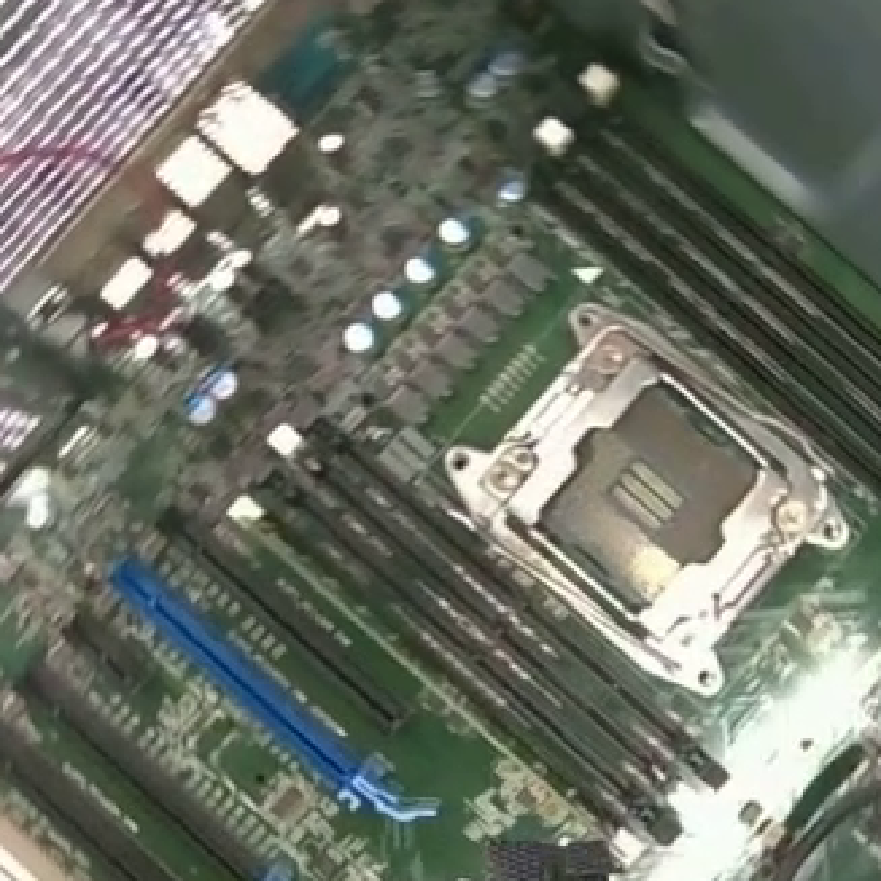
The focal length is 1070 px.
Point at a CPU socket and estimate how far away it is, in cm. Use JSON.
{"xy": [642, 488], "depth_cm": 30.5}
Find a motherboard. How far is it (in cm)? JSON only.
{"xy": [497, 488], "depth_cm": 30.3}
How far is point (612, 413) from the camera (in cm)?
30.2
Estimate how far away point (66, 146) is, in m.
0.250
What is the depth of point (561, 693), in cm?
30.0
